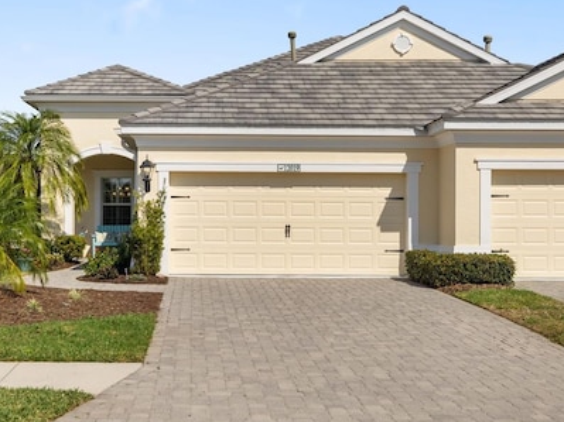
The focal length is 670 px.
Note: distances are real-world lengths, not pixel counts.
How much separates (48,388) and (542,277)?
12444mm

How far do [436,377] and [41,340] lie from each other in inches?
200

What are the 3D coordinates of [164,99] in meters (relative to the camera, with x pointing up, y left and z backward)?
(3.71, 3.90, -22.18)

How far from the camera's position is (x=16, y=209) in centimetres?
1109

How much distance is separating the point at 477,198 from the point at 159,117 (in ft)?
25.9

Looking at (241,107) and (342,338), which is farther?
(241,107)

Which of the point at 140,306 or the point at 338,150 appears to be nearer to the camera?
the point at 140,306

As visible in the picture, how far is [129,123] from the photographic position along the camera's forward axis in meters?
16.3

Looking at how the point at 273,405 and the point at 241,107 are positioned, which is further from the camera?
the point at 241,107

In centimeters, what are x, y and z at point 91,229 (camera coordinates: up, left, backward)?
(-62, 641, -2248)

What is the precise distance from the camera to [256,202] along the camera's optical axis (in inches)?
660

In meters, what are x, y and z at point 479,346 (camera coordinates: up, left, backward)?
(-1.85, -2.70, -9.13)

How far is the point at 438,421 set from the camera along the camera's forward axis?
6.00 meters

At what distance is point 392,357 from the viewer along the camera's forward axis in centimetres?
840

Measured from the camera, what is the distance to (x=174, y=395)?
6.62m

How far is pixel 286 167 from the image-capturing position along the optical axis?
54.3ft

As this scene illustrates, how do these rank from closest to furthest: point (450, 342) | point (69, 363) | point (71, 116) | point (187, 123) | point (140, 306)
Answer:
point (69, 363), point (450, 342), point (140, 306), point (187, 123), point (71, 116)

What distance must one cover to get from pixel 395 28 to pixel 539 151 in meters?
6.89

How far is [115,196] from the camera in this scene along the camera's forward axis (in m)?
22.9

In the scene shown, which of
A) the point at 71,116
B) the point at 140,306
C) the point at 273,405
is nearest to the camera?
the point at 273,405

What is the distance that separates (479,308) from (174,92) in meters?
13.7

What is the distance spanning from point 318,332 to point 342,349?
3.66 feet

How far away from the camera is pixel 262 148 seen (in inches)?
656
